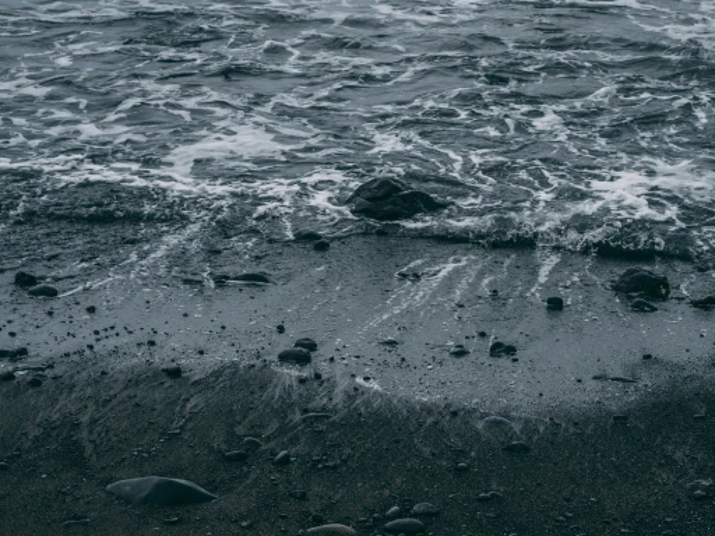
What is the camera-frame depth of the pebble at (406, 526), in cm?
637.9
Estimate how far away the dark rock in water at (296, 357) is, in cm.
828.9
